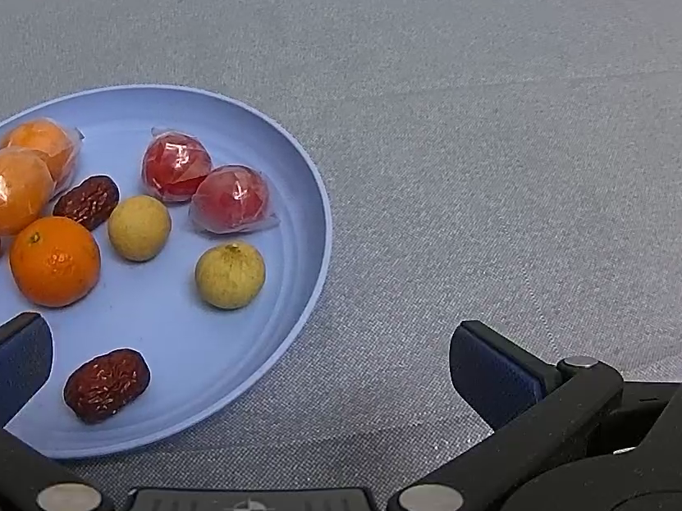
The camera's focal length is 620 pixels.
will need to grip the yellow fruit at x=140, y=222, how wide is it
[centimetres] About 2.5 cm.
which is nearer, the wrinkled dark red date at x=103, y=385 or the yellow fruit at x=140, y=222 The wrinkled dark red date, by the look of it.
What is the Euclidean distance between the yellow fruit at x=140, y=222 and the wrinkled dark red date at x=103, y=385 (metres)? It comes to 0.073 m.
